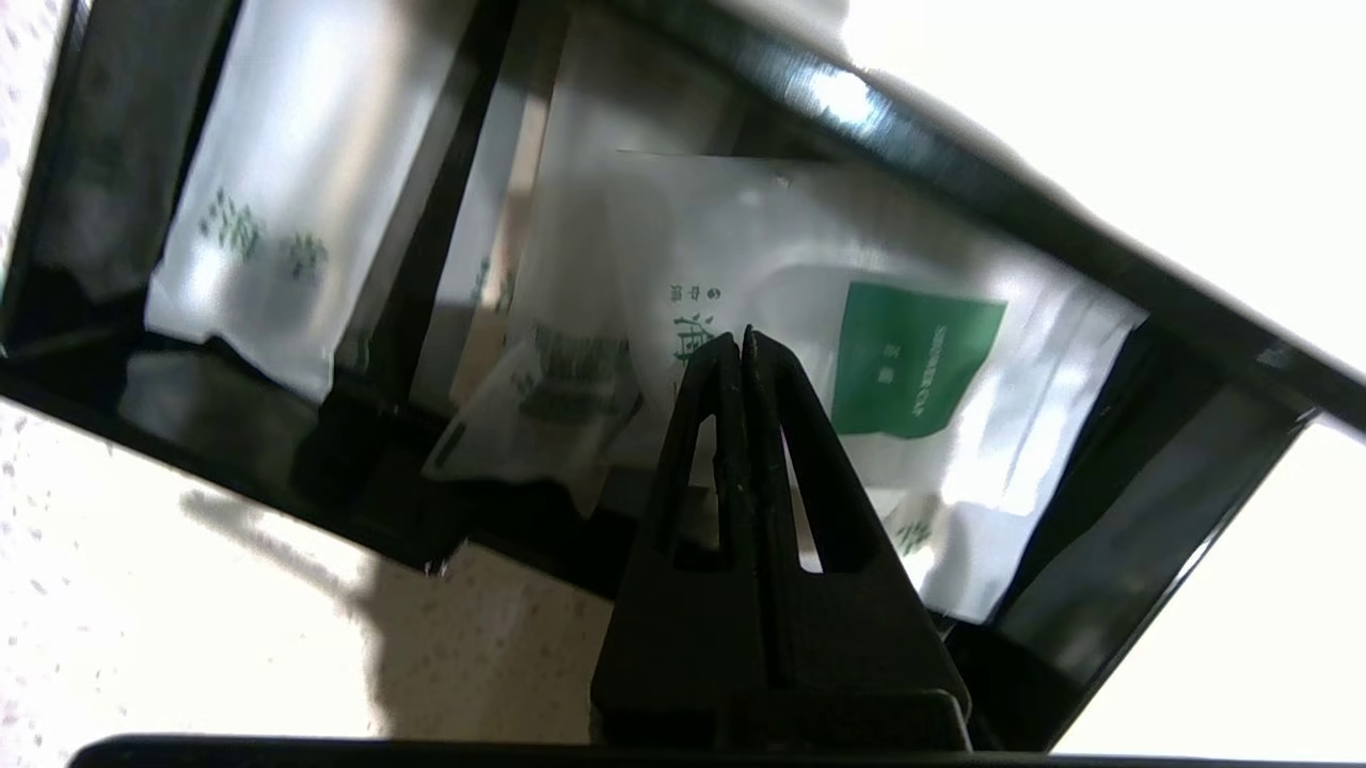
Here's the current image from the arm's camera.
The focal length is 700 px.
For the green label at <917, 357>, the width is 2.8 centimeters.
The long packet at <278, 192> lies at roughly 12.7 centimeters from the camera.
